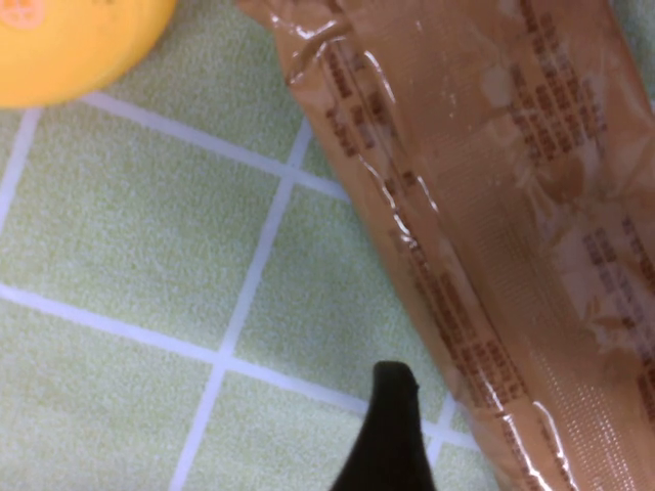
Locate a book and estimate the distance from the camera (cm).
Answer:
Not visible.
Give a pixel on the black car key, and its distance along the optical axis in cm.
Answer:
Not in frame.
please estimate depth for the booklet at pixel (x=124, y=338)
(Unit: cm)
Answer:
No booklet in view.
Where along the depth axis is the packet at pixel (x=511, y=205), counting from the camera in cm?
Answer:
12cm.
